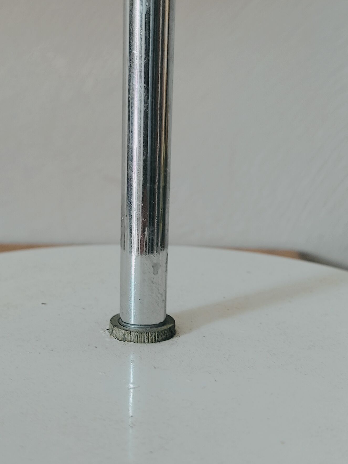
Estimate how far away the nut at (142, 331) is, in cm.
25.0
